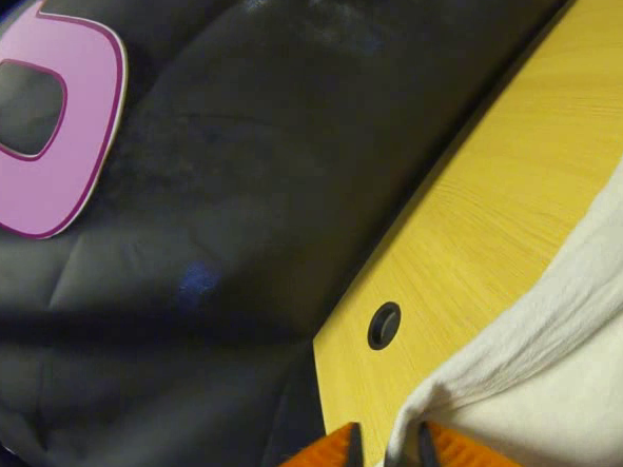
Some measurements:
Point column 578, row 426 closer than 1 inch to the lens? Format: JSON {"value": false}
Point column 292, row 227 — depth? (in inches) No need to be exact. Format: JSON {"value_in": 16}
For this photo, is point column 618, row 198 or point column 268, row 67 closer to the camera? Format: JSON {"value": "point column 618, row 198"}
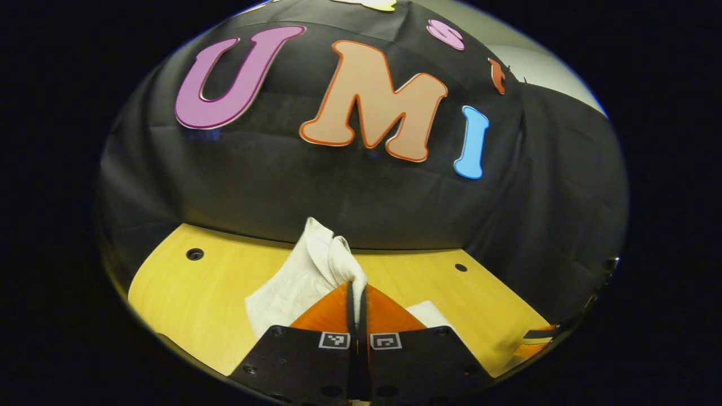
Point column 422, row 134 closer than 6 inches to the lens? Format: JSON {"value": false}
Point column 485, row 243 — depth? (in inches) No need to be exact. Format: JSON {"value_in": 29}
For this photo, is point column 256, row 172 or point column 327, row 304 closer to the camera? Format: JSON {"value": "point column 327, row 304"}
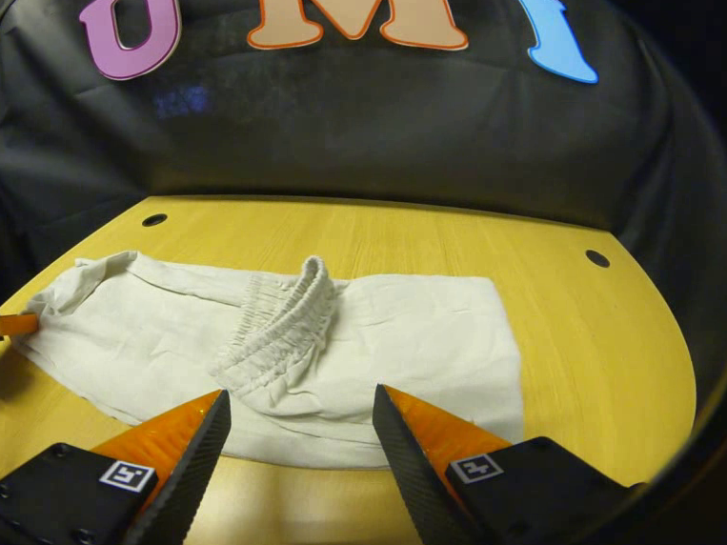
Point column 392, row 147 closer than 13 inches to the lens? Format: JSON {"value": false}
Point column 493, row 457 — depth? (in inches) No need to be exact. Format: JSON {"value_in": 3}
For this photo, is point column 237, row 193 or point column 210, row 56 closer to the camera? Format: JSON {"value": "point column 210, row 56"}
